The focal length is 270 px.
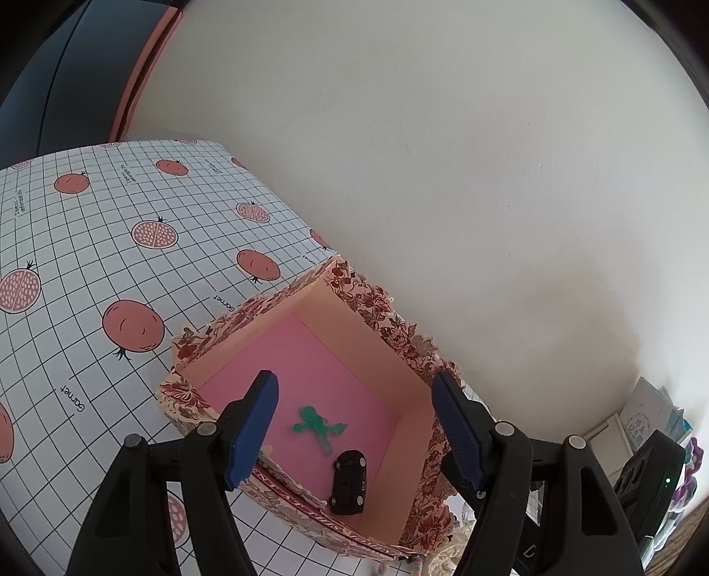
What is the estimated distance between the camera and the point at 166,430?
175 millimetres

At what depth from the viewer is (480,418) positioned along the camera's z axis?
7.7 centimetres

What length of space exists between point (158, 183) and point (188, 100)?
25.01 inches

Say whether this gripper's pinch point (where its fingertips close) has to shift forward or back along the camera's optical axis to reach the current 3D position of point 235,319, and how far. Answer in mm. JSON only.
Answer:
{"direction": "forward", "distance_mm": 48}

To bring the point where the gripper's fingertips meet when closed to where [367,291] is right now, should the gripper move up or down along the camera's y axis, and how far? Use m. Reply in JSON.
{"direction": "up", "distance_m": 0.051}

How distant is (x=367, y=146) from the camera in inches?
20.52

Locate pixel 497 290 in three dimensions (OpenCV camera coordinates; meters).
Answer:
(0.315, -0.031, 0.534)

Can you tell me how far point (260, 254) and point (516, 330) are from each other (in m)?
0.558

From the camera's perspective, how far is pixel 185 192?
1.233 feet

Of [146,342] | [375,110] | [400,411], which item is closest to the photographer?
[146,342]

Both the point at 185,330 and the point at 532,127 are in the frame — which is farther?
the point at 532,127

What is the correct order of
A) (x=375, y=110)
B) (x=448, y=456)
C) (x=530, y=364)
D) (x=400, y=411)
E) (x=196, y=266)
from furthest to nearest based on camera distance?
(x=530, y=364), (x=375, y=110), (x=400, y=411), (x=196, y=266), (x=448, y=456)

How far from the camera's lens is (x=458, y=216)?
1.679ft

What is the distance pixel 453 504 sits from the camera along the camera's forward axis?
28.3 centimetres

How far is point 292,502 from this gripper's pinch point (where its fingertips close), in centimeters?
10.5

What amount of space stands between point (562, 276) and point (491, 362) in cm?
26.9

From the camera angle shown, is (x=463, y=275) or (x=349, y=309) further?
(x=463, y=275)

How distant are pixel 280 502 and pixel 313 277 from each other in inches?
8.96

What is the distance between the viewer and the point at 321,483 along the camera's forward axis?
0.234 m

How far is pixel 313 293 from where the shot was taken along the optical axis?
0.346 metres

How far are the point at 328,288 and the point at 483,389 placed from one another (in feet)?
1.738

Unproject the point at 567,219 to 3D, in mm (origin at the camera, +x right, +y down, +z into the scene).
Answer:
(448, -180, 416)

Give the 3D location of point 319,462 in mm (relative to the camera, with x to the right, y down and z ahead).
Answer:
(-36, 165, 250)

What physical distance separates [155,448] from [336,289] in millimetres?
283

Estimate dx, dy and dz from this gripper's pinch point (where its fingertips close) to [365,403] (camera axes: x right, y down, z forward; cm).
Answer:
(1.7, 9.7, 21.9)

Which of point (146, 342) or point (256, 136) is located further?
point (256, 136)

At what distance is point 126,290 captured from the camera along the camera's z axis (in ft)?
0.723
